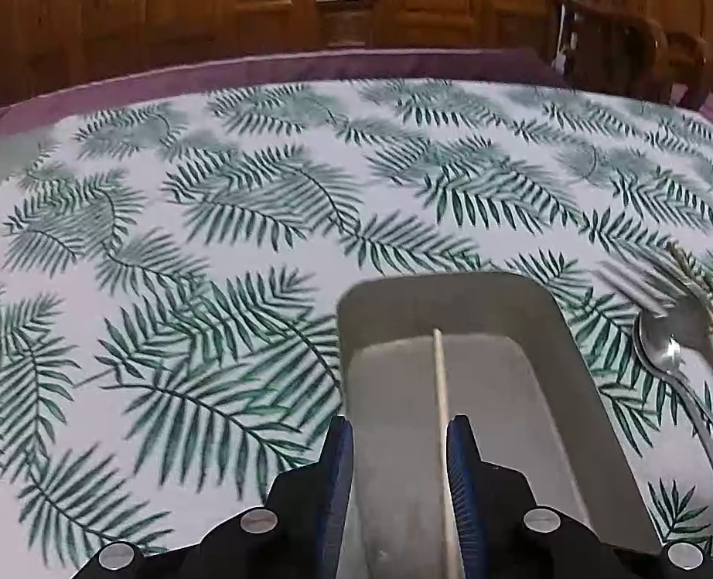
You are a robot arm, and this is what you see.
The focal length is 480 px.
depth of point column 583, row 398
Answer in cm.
Depth: 22.2 centimeters.
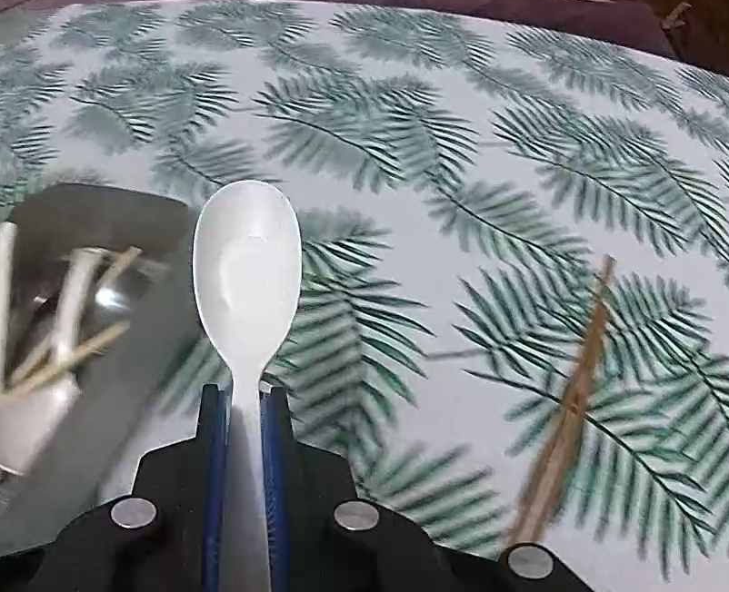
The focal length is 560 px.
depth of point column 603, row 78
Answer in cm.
Depth: 51.8 centimeters.
